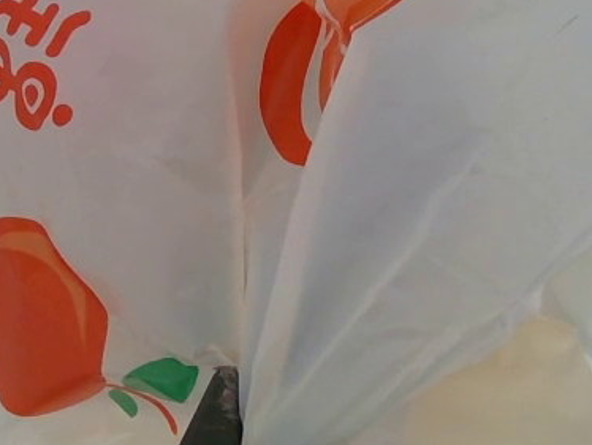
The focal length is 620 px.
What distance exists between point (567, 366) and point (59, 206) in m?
0.199

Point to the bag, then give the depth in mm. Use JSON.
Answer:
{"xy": [127, 121], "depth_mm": 137}

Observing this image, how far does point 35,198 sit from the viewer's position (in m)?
0.138

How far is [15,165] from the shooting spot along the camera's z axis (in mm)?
138

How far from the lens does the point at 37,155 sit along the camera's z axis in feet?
0.450

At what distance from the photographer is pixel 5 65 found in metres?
0.137

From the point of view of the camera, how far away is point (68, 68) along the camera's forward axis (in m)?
0.137

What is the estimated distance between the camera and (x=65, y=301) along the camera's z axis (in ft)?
0.453

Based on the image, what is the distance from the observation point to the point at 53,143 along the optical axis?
13.7 cm

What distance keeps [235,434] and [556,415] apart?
0.672 ft

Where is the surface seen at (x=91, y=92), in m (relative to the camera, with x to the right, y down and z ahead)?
(-0.047, -0.030, 0.137)

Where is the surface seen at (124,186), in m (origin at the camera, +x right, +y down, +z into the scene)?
(-0.039, -0.008, 0.137)

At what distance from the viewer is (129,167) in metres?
0.137
